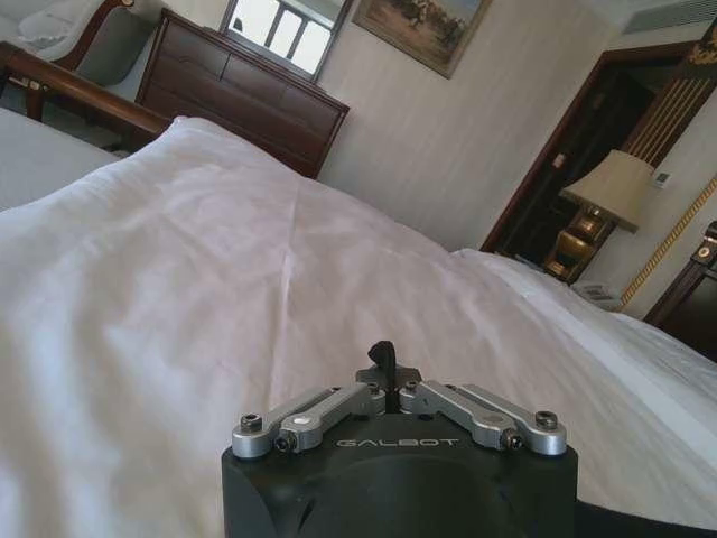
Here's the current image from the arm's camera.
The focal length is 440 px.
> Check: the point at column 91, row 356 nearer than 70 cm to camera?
Yes.
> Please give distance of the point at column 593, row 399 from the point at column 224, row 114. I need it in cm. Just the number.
253.8
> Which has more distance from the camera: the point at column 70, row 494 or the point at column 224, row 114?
point at column 224, row 114
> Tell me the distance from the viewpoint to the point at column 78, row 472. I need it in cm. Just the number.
23.0
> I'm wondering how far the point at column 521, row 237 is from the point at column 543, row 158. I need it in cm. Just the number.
63.7
